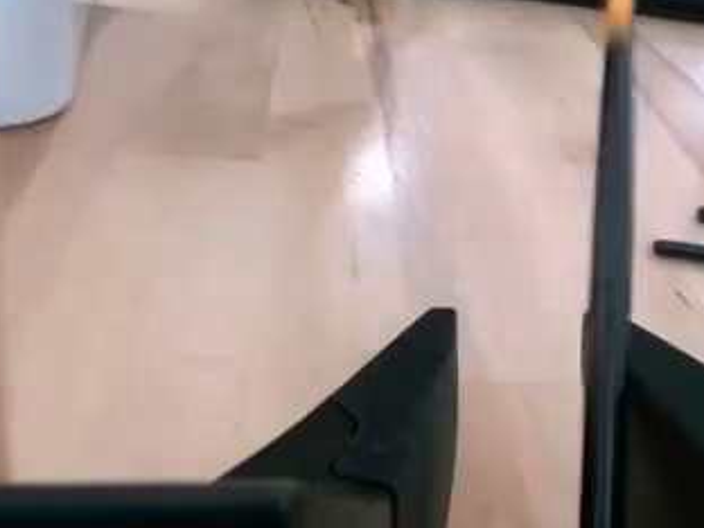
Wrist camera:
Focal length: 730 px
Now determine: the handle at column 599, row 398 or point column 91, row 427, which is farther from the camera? Point column 91, row 427.
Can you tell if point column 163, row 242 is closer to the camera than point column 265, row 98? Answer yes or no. Yes.
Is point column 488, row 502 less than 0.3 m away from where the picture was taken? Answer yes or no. Yes.
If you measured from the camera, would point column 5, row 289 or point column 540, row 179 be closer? Point column 5, row 289.
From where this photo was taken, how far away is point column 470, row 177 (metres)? 0.267 m.
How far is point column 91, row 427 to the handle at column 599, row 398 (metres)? 0.111 m.
